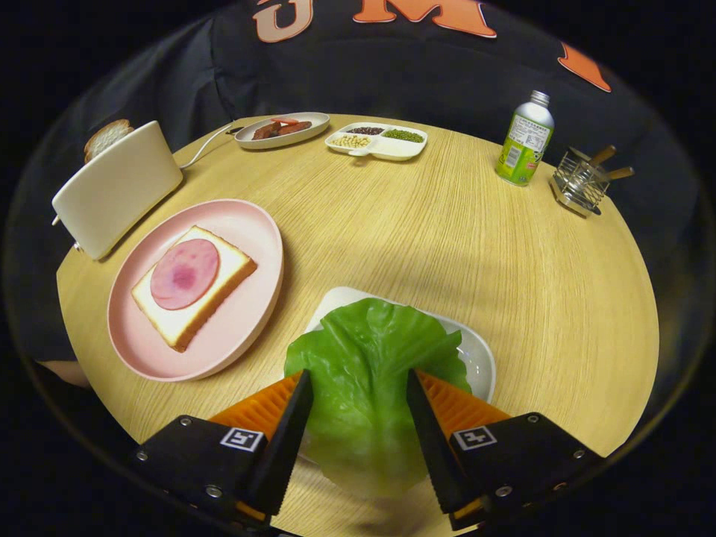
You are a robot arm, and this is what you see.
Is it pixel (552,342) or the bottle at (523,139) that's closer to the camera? pixel (552,342)
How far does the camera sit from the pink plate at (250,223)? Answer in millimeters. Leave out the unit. 227
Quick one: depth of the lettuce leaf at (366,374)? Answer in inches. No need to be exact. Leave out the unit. 5
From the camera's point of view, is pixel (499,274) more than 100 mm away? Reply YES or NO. YES.
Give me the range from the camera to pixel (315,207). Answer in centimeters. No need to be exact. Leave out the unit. 27
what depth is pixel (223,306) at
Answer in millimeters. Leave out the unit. 183
